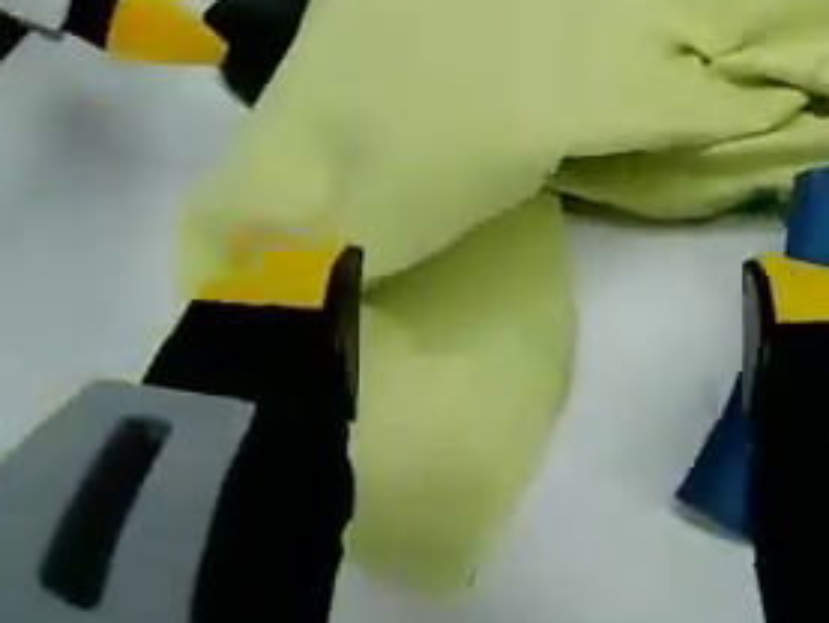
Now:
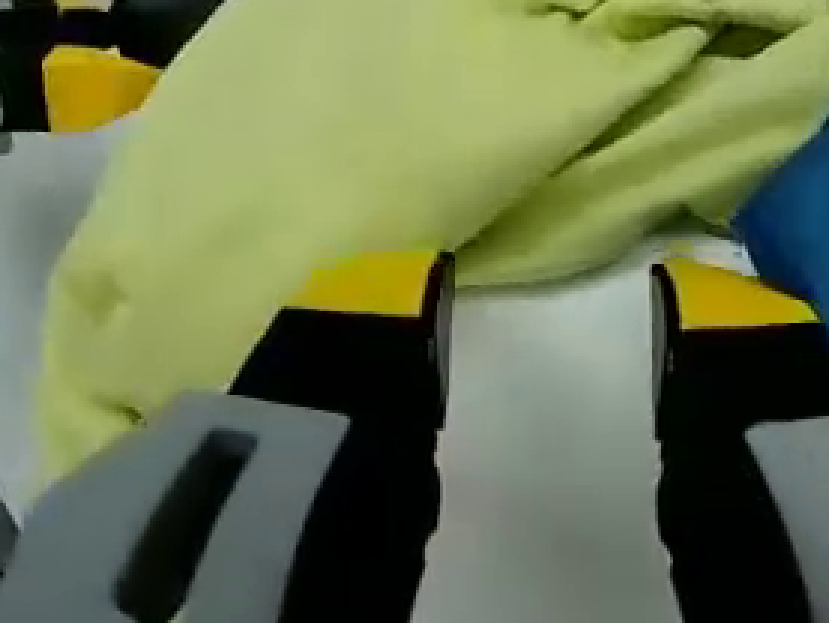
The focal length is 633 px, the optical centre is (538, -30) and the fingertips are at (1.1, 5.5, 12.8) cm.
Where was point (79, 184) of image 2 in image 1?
[122, 95]
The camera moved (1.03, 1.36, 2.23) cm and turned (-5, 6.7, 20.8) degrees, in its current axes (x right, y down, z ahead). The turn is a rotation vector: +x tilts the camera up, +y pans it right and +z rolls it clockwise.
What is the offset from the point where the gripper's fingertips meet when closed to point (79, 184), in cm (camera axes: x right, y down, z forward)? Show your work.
Same point in image 1: (122, 95)
Lens distortion: too large to triangulate
Estimated depth ≈ 23.4 cm
Right of the camera ≈ -22.3 cm
Down from the camera ≈ 10.3 cm
From the fingertips = (right, down, depth) - fingertips = (-22.3, 10.3, 23.4) - (1.1, 5.5, 12.8) = (-23.4, 4.8, 10.6) cm
Between the fingers? no
